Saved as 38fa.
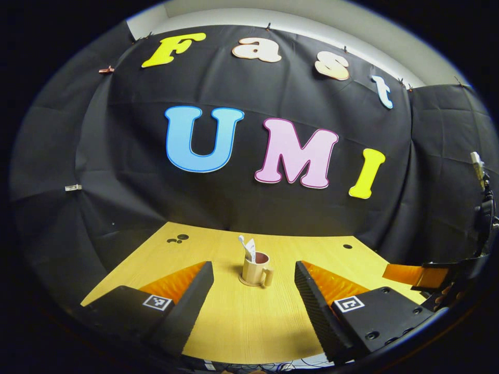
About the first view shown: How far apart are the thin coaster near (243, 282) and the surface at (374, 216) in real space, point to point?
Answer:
Approx. 89.3 cm.
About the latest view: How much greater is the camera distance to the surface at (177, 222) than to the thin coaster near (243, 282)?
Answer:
Approx. 32.7 cm.
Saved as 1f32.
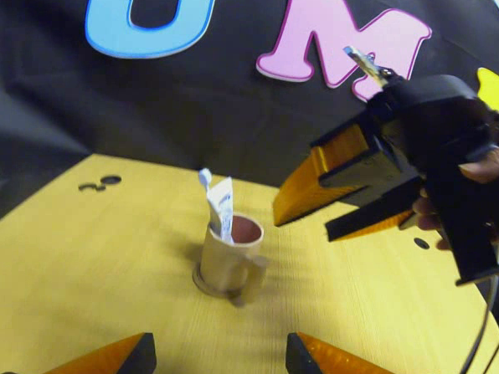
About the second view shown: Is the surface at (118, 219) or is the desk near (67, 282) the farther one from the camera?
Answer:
The surface at (118, 219).
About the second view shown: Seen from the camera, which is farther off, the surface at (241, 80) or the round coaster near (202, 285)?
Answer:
The surface at (241, 80).
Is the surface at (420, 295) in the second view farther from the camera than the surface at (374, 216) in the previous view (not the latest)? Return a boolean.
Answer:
False
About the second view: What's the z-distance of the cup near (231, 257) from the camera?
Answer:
Approx. 32.4 cm.
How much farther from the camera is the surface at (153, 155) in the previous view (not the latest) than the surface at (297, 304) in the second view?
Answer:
27.3 cm.
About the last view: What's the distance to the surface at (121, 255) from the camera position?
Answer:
Approx. 37.0 cm.
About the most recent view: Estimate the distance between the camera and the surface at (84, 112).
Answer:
Approx. 53.5 cm.
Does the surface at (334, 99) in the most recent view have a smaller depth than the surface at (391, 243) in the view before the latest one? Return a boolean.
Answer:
True
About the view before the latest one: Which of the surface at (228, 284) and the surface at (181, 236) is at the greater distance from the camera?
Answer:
The surface at (181, 236).
